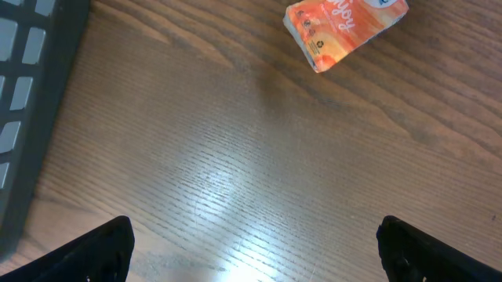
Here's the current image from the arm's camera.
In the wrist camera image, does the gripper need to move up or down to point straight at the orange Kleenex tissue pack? up
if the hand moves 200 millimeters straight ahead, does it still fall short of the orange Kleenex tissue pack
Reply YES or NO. NO
